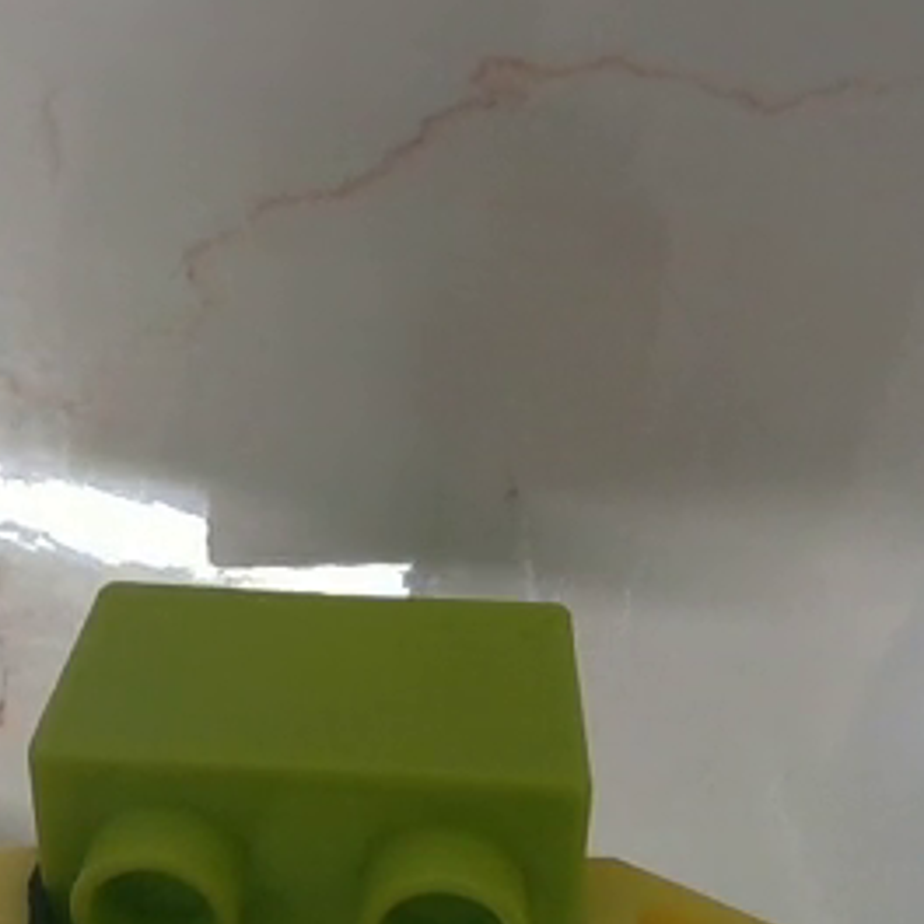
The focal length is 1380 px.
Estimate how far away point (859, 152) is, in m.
0.108
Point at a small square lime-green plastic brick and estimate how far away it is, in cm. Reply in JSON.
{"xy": [313, 803], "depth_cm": 7.7}
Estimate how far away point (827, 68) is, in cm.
10.6
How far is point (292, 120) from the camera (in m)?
0.110
